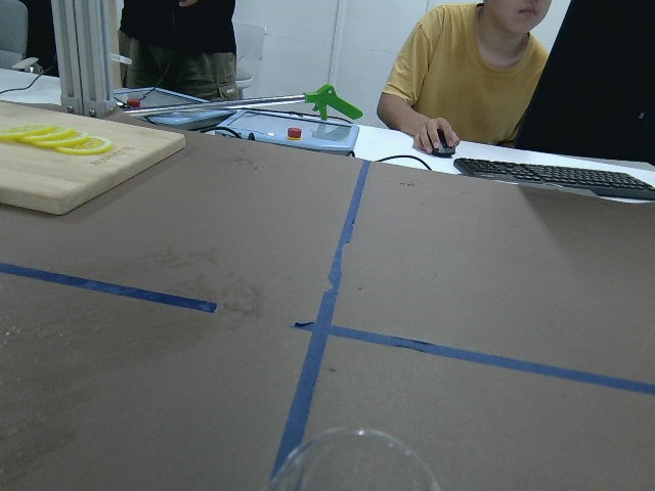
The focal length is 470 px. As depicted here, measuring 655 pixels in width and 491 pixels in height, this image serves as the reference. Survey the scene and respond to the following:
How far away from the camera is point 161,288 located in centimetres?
32.5

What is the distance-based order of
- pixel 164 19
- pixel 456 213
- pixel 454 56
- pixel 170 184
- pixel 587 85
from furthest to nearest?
1. pixel 164 19
2. pixel 454 56
3. pixel 587 85
4. pixel 456 213
5. pixel 170 184

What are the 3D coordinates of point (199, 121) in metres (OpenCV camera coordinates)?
(-0.285, -0.270, 1.041)

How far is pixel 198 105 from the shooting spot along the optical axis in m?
1.026

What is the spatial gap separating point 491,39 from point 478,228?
40.41 inches

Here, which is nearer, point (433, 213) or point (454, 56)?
point (433, 213)

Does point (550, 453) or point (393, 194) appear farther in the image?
point (393, 194)

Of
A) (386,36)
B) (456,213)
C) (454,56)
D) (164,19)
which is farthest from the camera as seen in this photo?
(386,36)

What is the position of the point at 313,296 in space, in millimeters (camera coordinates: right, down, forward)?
(-11, 38, 342)

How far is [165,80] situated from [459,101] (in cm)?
97.0

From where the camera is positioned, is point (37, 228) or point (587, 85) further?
point (587, 85)

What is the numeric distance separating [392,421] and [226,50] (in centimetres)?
163.7

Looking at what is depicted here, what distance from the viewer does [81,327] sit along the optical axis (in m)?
0.280

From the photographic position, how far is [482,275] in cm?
40.4

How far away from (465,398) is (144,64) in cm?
163.5

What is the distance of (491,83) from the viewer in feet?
4.503

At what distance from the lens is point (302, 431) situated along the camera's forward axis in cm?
23.3

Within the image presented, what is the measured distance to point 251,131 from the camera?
99.0 centimetres

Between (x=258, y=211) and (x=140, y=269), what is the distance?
144mm

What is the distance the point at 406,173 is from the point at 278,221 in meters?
0.251

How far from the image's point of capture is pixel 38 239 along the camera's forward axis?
361 millimetres

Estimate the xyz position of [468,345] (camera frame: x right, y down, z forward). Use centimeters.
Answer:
(9.2, 6.7, 31.3)

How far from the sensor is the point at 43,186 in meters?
0.406
